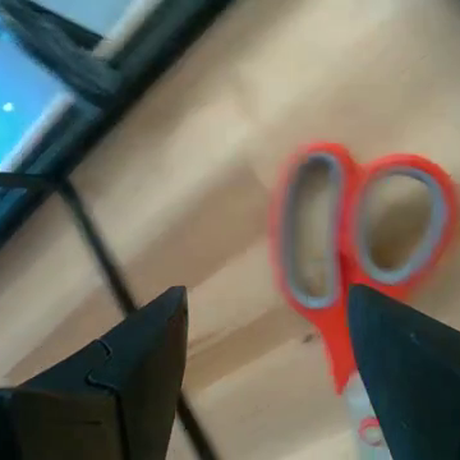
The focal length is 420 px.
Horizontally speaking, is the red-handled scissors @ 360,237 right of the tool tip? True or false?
true
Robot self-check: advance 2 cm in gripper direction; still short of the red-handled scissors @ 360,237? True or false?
true
